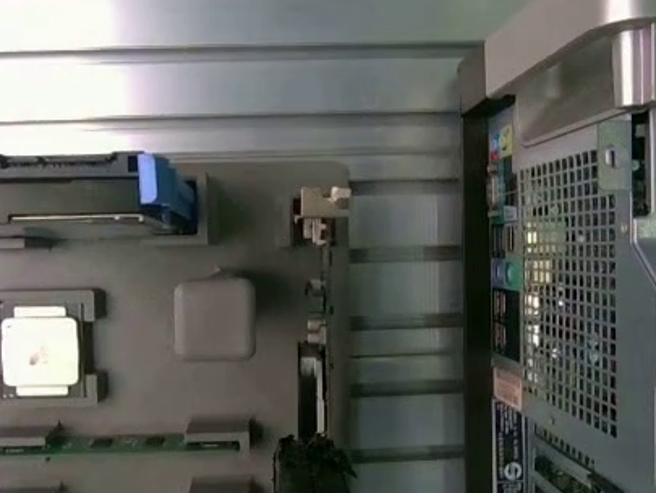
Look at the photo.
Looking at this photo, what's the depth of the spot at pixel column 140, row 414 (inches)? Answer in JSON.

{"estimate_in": 14.1}

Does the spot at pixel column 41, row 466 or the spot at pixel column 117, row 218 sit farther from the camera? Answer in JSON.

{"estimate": "spot at pixel column 41, row 466"}

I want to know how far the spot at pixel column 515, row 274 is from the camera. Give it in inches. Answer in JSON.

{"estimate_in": 13.2}

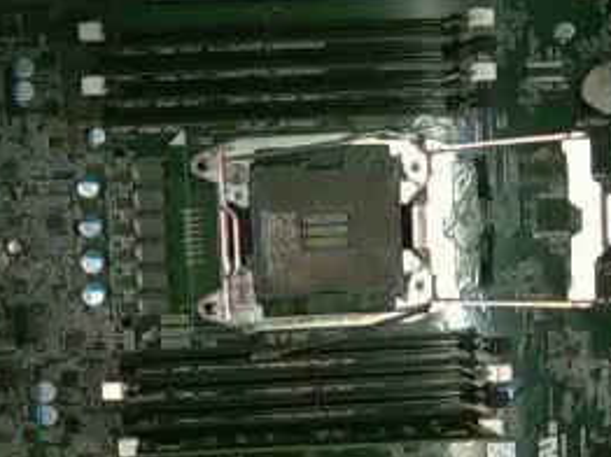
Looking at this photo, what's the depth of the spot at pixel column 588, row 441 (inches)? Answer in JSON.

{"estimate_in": 15.2}

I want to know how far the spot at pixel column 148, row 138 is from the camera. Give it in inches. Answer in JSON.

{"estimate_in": 13.9}

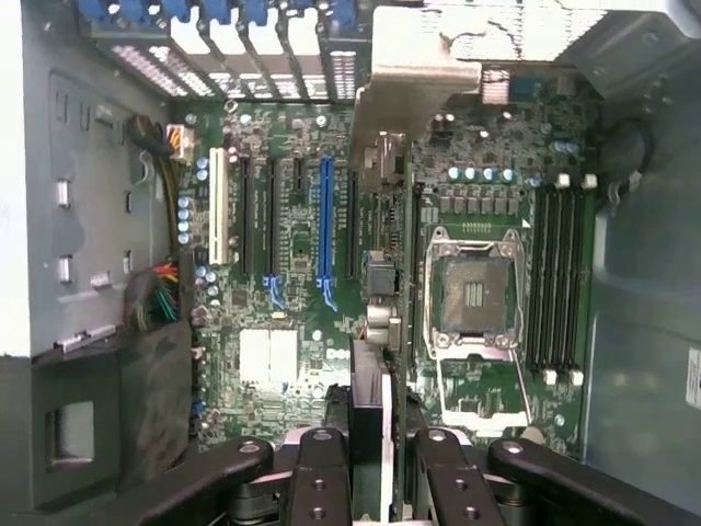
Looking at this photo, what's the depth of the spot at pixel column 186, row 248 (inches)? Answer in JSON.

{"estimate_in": 13.1}

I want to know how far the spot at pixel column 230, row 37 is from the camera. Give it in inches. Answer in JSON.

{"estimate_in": 8.8}

